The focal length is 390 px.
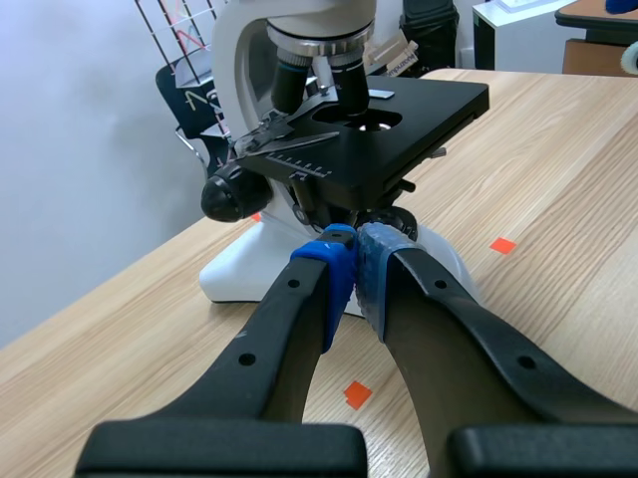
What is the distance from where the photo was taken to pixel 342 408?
314 millimetres

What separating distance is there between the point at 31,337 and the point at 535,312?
1.876 ft

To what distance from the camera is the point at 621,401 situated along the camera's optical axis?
0.267 m

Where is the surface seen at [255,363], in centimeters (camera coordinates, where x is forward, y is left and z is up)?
(6.9, 1.2, -2.1)

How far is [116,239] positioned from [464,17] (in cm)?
211.2

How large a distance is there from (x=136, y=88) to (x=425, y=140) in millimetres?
1315

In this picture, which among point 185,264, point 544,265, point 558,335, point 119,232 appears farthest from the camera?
point 119,232

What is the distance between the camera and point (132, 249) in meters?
1.390

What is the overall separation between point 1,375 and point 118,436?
21.34 inches

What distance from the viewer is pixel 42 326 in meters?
0.498

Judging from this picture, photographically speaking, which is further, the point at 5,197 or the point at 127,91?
the point at 127,91

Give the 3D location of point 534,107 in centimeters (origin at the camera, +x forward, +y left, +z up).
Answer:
(59.4, -32.5, 21.3)

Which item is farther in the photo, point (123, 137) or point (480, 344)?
point (123, 137)

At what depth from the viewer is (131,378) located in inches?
15.49

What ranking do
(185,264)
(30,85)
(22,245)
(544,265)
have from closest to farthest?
(544,265) < (185,264) < (30,85) < (22,245)

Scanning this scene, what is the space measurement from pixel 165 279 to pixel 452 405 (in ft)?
1.582

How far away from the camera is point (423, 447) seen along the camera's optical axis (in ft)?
0.905

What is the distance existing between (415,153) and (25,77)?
1.258 m

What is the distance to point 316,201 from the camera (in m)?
0.245

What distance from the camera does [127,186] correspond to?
1324 millimetres

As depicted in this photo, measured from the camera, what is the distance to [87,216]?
1252mm

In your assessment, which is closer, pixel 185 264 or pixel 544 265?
pixel 544 265

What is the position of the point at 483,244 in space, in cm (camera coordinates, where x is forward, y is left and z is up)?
(41.0, -16.9, 0.2)
